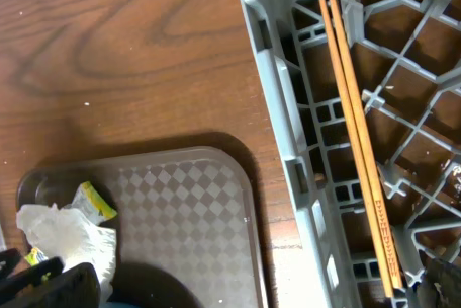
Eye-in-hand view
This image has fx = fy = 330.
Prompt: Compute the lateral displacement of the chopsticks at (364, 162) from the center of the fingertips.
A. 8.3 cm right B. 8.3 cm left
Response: A

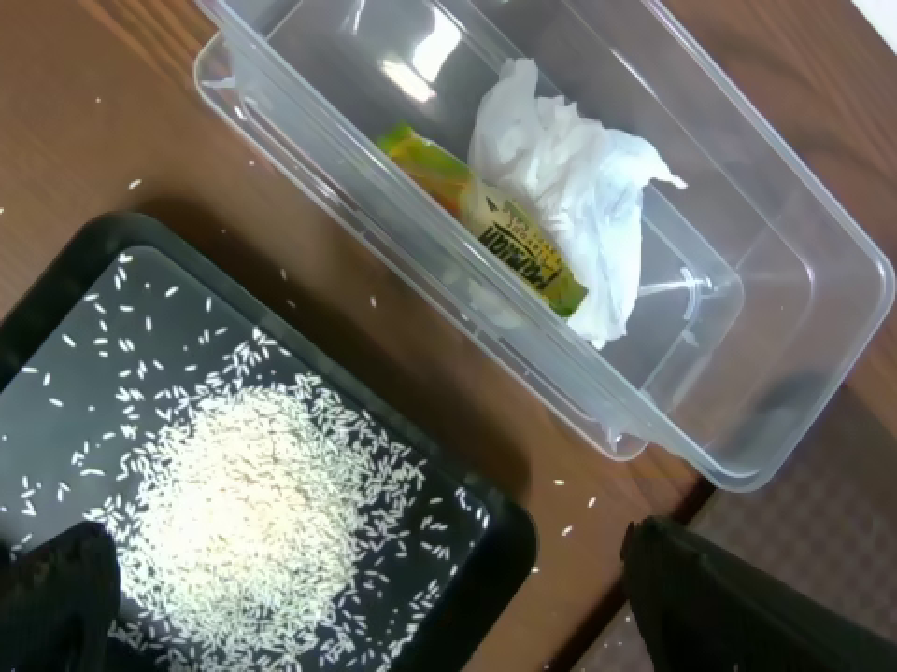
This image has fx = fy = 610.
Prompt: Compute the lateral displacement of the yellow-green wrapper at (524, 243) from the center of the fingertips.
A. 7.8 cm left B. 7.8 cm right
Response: B

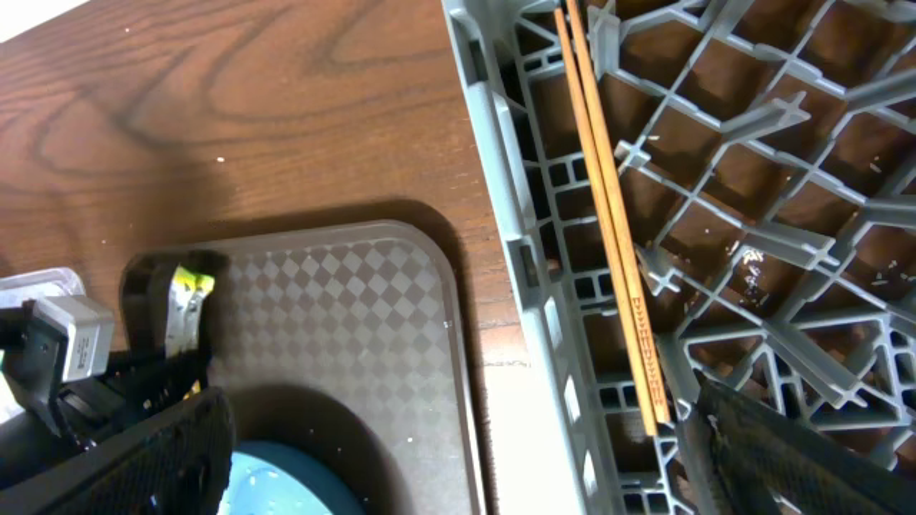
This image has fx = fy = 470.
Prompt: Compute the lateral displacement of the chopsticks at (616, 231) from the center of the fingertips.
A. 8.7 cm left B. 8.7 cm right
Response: B

